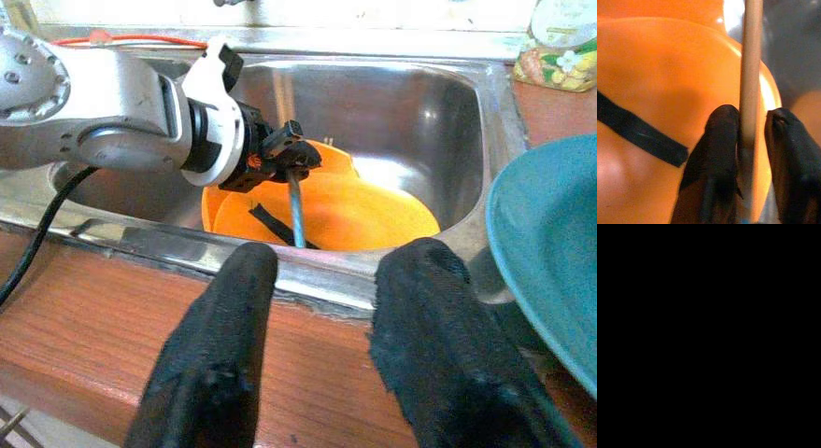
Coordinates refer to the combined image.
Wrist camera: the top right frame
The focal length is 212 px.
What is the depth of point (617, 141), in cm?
14.6
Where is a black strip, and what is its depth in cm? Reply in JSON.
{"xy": [629, 131], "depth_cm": 15.1}
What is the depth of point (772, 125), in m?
0.085
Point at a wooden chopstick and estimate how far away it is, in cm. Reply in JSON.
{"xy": [752, 52], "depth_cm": 8.5}
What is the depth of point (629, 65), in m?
0.151
